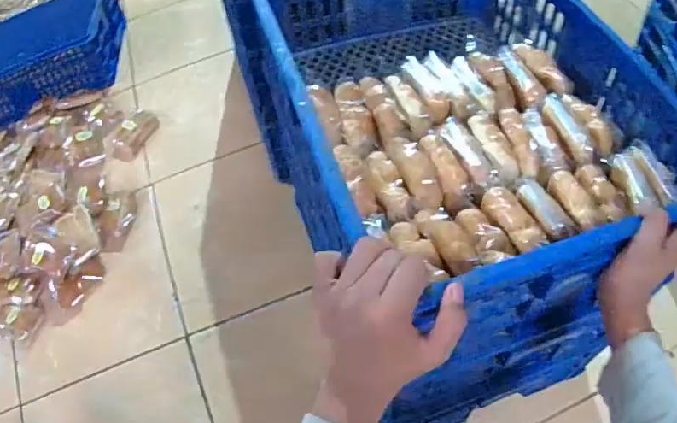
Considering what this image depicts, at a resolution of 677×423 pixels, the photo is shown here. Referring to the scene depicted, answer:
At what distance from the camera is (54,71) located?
4.405ft

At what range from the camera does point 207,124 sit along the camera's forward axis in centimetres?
127.1

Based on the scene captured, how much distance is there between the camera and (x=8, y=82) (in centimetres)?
134.7

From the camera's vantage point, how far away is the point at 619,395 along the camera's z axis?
374 mm

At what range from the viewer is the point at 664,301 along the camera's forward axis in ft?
2.98

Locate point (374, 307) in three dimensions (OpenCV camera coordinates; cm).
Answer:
(2.4, 6.3, 34.1)

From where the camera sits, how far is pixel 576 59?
0.64m

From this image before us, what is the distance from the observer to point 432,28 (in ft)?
2.81

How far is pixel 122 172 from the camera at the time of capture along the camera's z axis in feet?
3.96

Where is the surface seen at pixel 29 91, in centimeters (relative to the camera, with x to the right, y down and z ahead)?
(-91.6, -39.4, 134.5)

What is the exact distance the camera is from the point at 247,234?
1.05m

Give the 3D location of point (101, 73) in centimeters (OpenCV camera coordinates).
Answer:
(-67.8, -41.9, 137.0)
